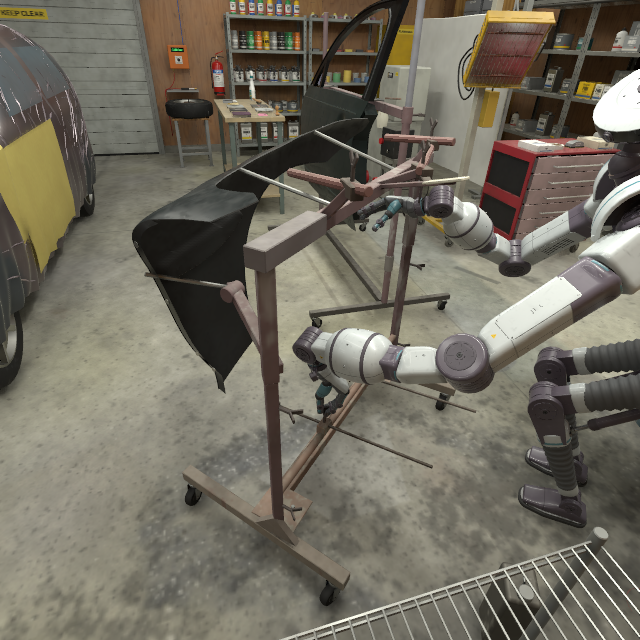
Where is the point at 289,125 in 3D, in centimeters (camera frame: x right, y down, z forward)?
(-43.4, -277.1, 601.4)

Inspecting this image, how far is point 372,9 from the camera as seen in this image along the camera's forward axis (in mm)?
1971

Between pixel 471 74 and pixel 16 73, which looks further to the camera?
pixel 471 74

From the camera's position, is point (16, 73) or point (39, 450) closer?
point (39, 450)

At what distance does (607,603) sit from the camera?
1264 millimetres

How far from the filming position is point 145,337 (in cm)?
233.0

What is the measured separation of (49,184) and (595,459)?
319.9 centimetres

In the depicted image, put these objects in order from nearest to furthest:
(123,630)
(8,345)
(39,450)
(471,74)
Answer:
(123,630), (39,450), (8,345), (471,74)

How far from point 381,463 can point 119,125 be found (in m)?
5.91

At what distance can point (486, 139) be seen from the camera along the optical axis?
386.6 centimetres

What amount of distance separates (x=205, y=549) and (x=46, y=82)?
3263 mm

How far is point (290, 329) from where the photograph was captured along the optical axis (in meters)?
2.43

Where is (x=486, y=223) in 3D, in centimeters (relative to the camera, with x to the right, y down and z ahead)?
(57.0, -33.0, 144.5)

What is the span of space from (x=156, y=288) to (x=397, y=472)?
6.457 ft

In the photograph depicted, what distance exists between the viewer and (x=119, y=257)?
3.17 metres

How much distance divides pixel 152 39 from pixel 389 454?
597.5cm

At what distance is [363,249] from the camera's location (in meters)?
3.39

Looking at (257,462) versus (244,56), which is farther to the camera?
(244,56)

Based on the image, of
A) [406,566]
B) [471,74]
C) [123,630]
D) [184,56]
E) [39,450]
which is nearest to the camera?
[123,630]

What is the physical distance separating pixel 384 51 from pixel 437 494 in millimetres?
1864

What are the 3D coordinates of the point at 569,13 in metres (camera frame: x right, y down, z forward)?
(2.646, -3.250, 4.477)

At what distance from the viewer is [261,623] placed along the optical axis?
1200 mm

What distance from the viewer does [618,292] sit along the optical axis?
876 mm
